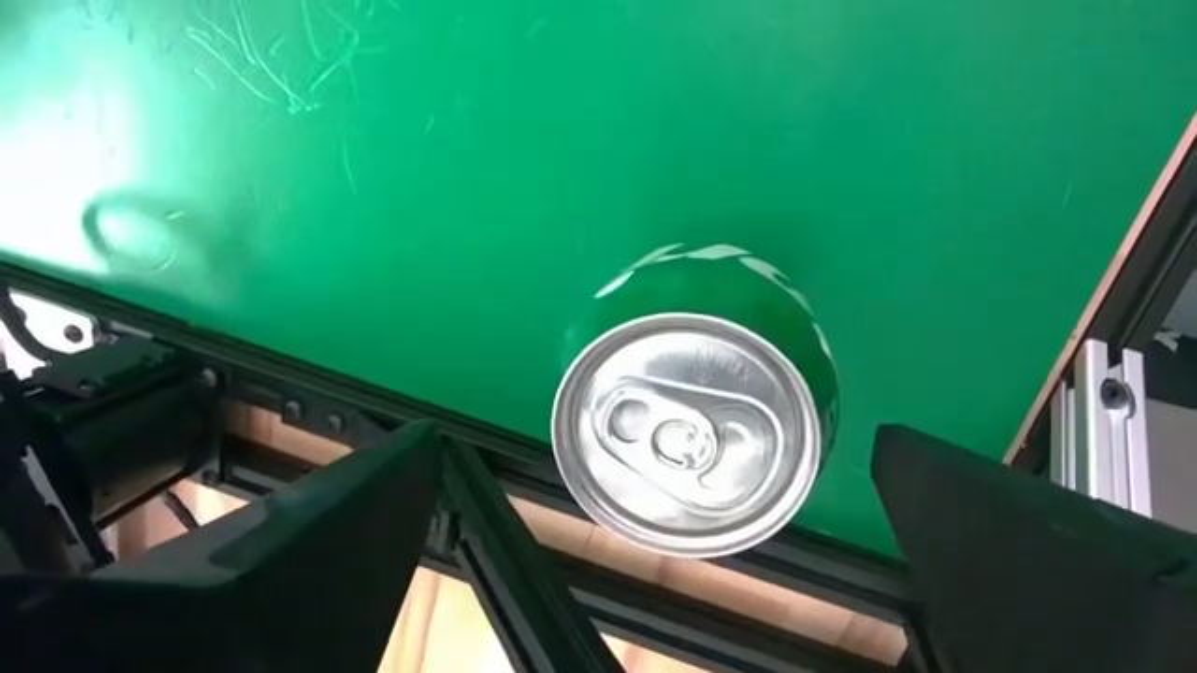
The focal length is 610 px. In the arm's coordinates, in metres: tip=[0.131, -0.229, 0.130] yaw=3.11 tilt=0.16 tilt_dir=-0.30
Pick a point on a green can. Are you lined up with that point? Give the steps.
Green can: pixel (696, 404)
Where the gripper would land: (662, 433)
Gap right in the image ≈ 0.006 m
Gap up in the image ≈ 0.006 m
Image right, in the arm's axes = (cos(yaw), sin(yaw)) = (cos(3.11), sin(3.11)) = (-1.000, 0.032)
Image up, in the arm's axes = (-sin(yaw), cos(yaw)) = (-0.032, -1.000)
Move = gap right · image right + gap up · image up = 0.006 · (-1.000, 0.032) + 0.006 · (-0.032, -1.000) = (-0.006, -0.006) m
Goal = tip + move = (0.131, -0.229) + (-0.006, -0.006) = (0.125, -0.235) m
Length of the move = √((-0.006)² + (-0.006)²) = 0.008 m
Lined up (within 0.02 m)? 0.008 < 0.02, so yes
